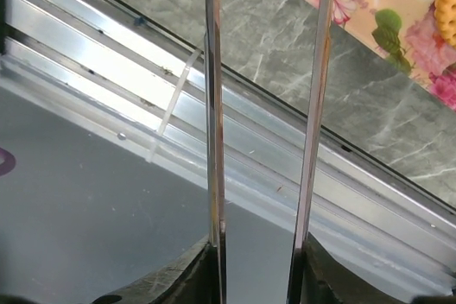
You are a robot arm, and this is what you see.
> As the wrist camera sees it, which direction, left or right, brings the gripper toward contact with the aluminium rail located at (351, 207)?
right
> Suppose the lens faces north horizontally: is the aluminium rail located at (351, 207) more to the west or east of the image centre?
east
